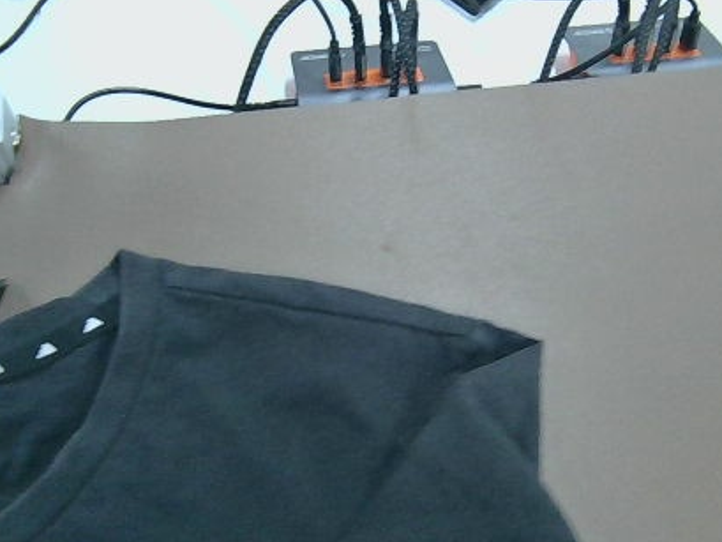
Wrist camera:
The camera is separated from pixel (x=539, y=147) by 384 millimetres.
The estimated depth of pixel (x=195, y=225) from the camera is 356 millimetres.
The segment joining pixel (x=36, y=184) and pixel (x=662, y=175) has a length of 281 millimetres.
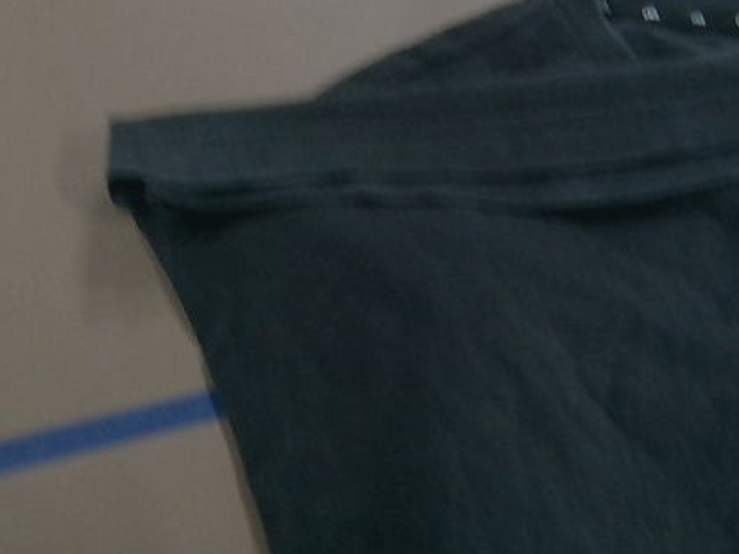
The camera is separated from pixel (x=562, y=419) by 250 millimetres.
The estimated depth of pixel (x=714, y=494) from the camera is 250 millimetres.
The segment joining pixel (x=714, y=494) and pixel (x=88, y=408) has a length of 188 millimetres.
